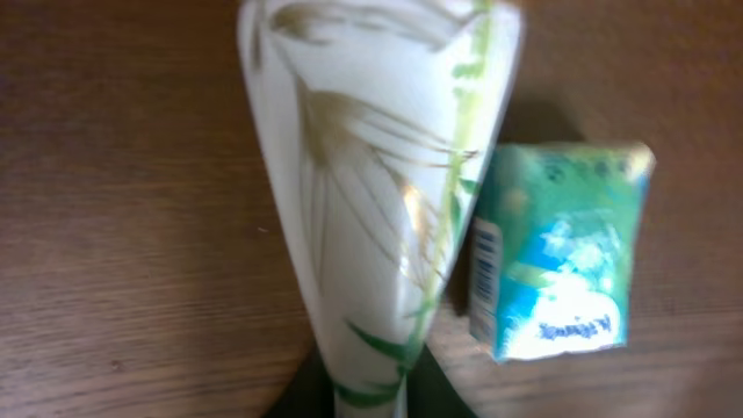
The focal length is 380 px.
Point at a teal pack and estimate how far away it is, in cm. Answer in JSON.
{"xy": [558, 210], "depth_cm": 11.8}
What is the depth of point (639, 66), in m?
0.146
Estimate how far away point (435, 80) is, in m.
0.129
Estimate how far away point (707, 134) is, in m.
0.160
